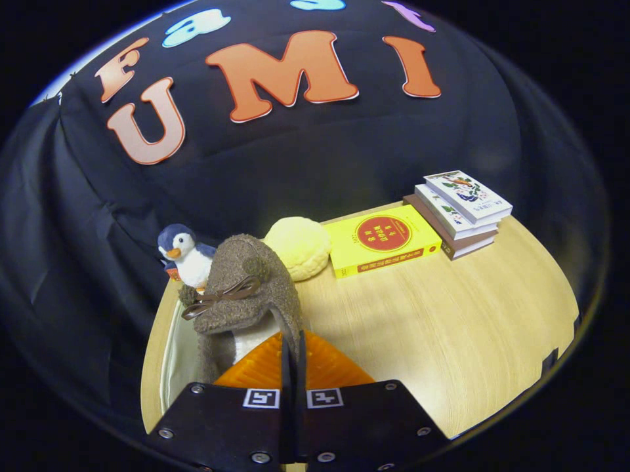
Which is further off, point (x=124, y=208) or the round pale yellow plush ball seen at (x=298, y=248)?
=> point (x=124, y=208)
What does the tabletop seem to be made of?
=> The tabletop seems to be made of light wood.
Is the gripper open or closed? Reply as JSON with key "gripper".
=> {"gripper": "closed"}
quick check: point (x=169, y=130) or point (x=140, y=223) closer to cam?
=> point (x=169, y=130)
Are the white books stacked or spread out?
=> Stacked in a pile
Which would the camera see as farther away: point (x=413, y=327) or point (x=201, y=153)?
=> point (x=201, y=153)
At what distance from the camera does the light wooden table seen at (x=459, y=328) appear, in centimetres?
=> 29.6
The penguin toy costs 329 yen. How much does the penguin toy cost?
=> The penguin toy costs 329 yen.
